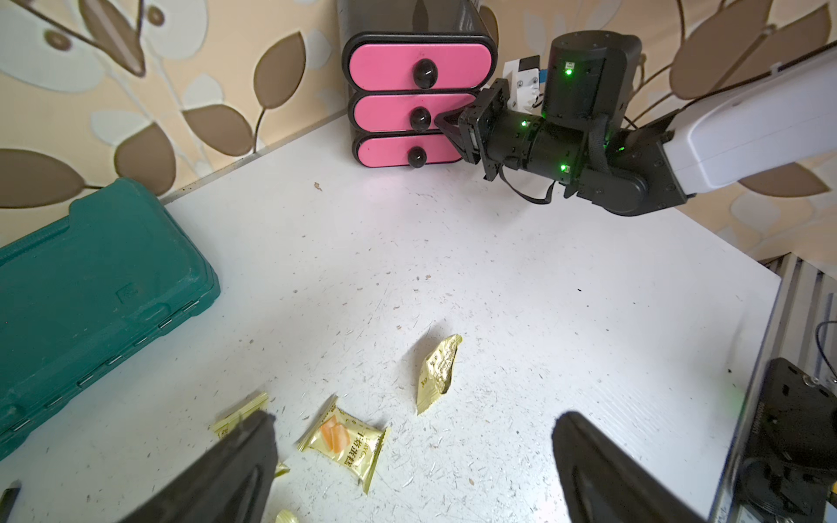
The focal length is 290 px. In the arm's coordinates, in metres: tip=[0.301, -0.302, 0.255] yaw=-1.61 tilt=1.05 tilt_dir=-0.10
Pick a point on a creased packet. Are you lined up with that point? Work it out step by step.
Creased packet: at (341, 436)
Where the gripper would land, going straight down: (394, 452)
Gap right in the picture ≈ -0.052 m
Gap up in the picture ≈ 0.011 m
Picture right, in the arm's axes = (cos(yaw), sin(yaw)) = (cos(-1.61), sin(-1.61)) = (-0.039, -0.999)
Picture up, in the arm's axes = (-sin(yaw), cos(yaw)) = (0.999, -0.039)
Move = gap right × picture right + gap up × picture up = -0.052 × (-0.039, -0.999) + 0.011 × (0.999, -0.039) = (0.013, 0.052) m
Target = tip + move = (0.301, -0.302) + (0.013, 0.052) = (0.314, -0.250) m
Length of the move = √(0.013² + 0.052²) = 0.054 m
Lined up (within 0.02 m)? 0.054 ≥ 0.02, so no
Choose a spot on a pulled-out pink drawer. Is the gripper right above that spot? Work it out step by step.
Pulled-out pink drawer: at (379, 113)
Where the gripper would land, going straight down: (394, 452)
Gap right in the picture ≈ -0.038 m
Gap up in the picture ≈ 0.370 m
Picture right, in the arm's axes = (cos(yaw), sin(yaw)) = (cos(-1.61), sin(-1.61)) = (-0.039, -0.999)
Picture up, in the arm's axes = (-sin(yaw), cos(yaw)) = (0.999, -0.039)
Move = gap right × picture right + gap up × picture up = -0.038 × (-0.039, -0.999) + 0.370 × (0.999, -0.039) = (0.371, 0.024) m
Target = tip + move = (0.301, -0.302) + (0.371, 0.024) = (0.672, -0.278) m
Length of the move = √(0.371² + 0.024²) = 0.372 m
Lined up (within 0.02 m)? 0.372 ≥ 0.02, so no
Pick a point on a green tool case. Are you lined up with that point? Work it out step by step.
Green tool case: at (106, 278)
Where the gripper would land, going straight down: (394, 452)
Gap right in the picture ≈ -0.301 m
Gap up in the picture ≈ 0.140 m
Picture right, in the arm's axes = (cos(yaw), sin(yaw)) = (cos(-1.61), sin(-1.61)) = (-0.039, -0.999)
Picture up, in the arm's axes = (-sin(yaw), cos(yaw)) = (0.999, -0.039)
Move = gap right × picture right + gap up × picture up = -0.301 × (-0.039, -0.999) + 0.140 × (0.999, -0.039) = (0.152, 0.295) m
Target = tip + move = (0.301, -0.302) + (0.152, 0.295) = (0.453, -0.007) m
Length of the move = √(0.152² + 0.295²) = 0.332 m
Lined up (within 0.02 m)? 0.332 ≥ 0.02, so no
